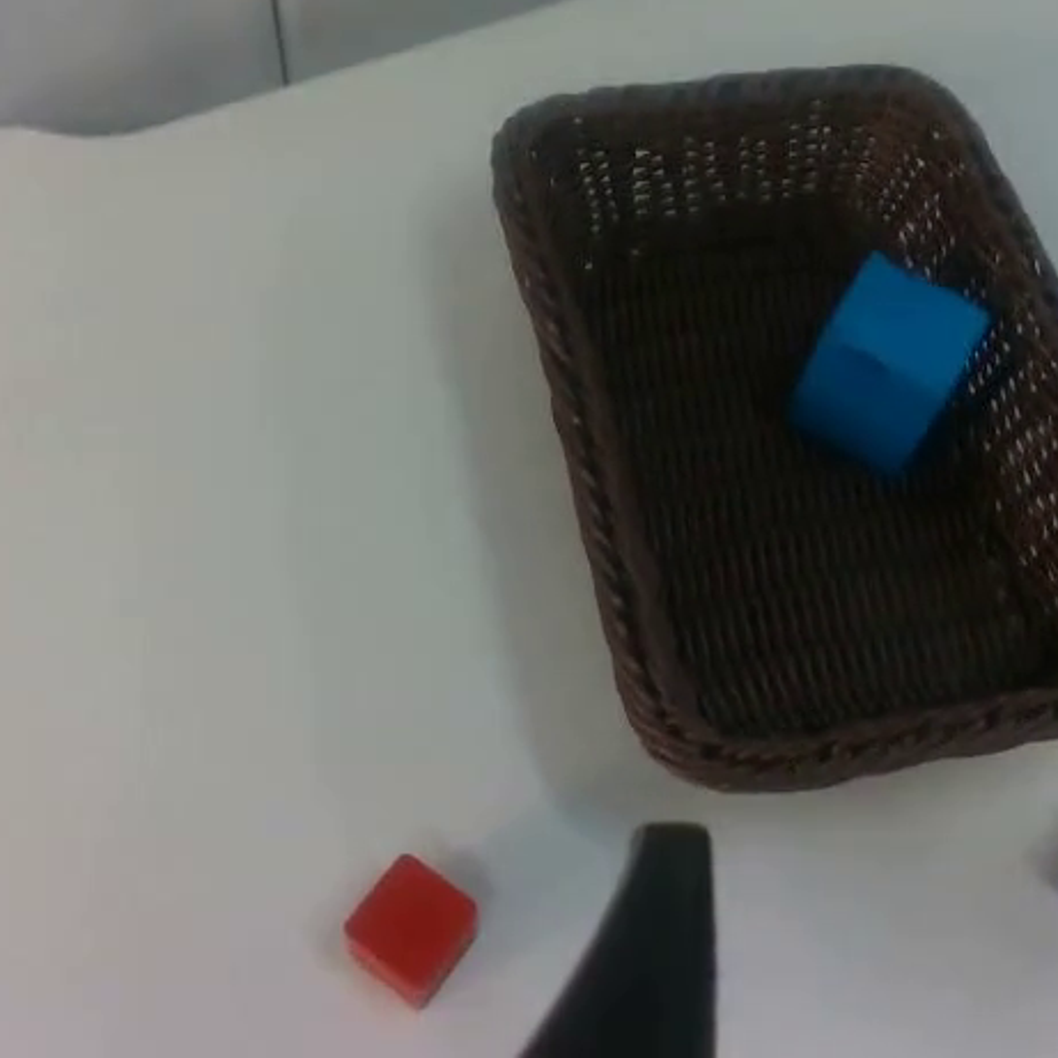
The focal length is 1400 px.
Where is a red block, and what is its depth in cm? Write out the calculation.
Location: (411, 930)
Edge pixels: (369, 896), (456, 963)
Size in pixels = sqrt((456 - 369)**2 + (963 - 896)**2) = 110 px
Real size ~ 3.2 cm
Depth = focal length * real size / size in pixels = 1400 * 3.2 / 110 = 40.7 cm
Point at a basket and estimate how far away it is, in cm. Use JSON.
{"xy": [820, 623], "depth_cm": 50.0}
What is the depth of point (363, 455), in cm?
53.3
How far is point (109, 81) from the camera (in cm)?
61.3
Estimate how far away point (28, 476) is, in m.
0.512
